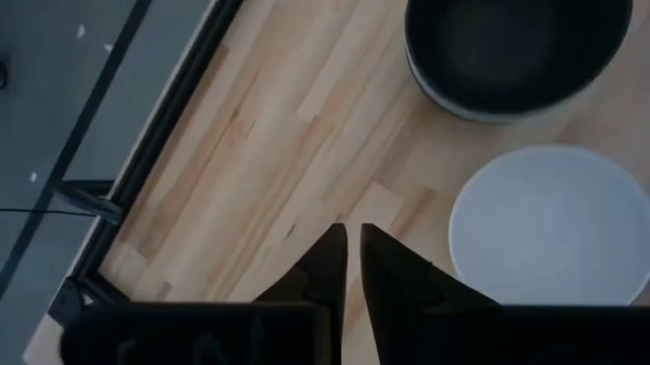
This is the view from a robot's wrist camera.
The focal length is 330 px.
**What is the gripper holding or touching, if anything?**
Nothing

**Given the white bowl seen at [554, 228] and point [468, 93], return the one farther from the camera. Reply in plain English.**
Between the white bowl seen at [554, 228] and point [468, 93], the one lying at greater depth is the white bowl seen at [554, 228].

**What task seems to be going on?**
The gripper seems to be approaching dishes on a table, perhaps to pick one up or move it.

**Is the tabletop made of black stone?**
No, the tabletop is light brown with a wood-grain look.

